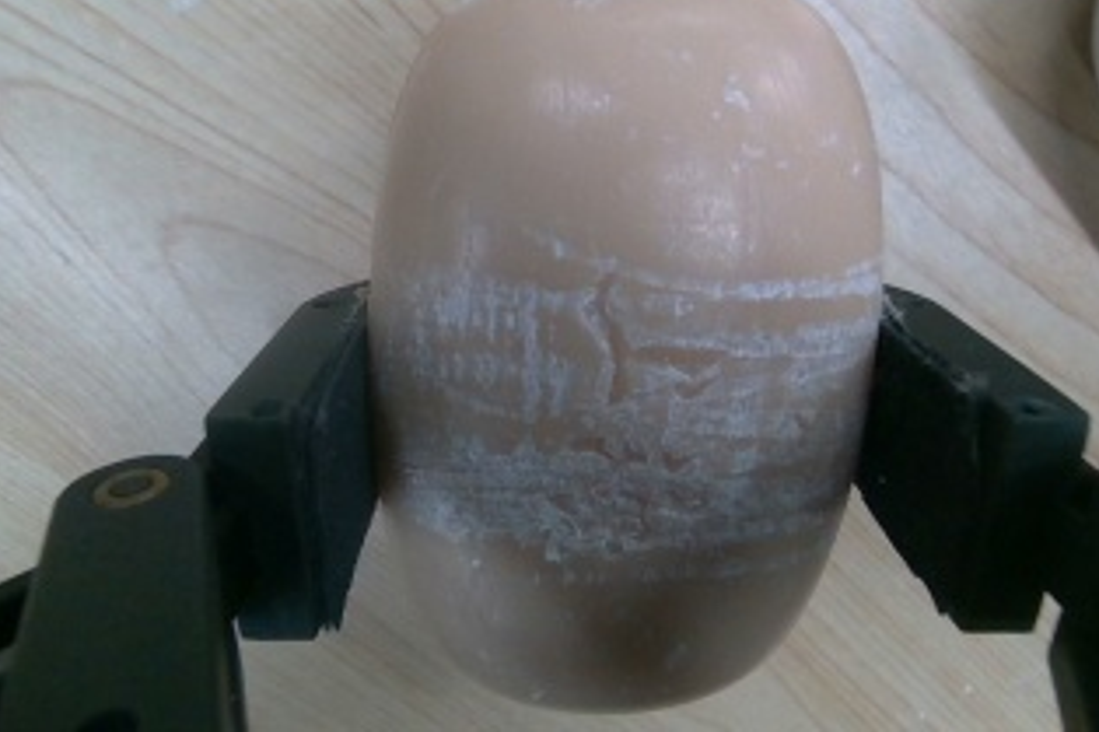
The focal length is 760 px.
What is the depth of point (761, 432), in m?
0.072
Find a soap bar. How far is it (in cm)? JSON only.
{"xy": [624, 327], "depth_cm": 6.6}
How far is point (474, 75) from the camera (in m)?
0.066
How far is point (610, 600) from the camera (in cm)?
7.5
